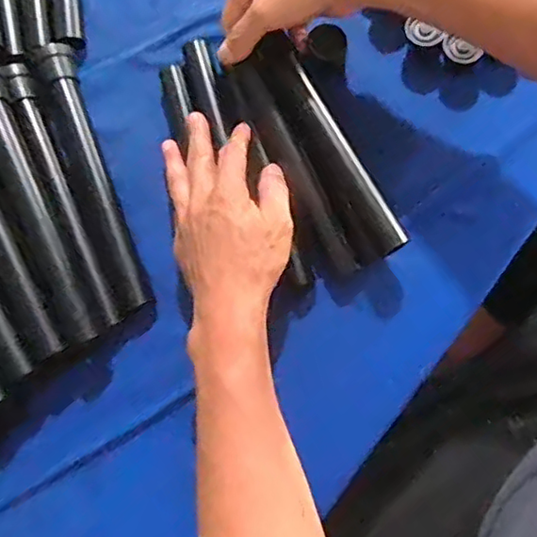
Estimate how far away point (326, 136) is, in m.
0.47
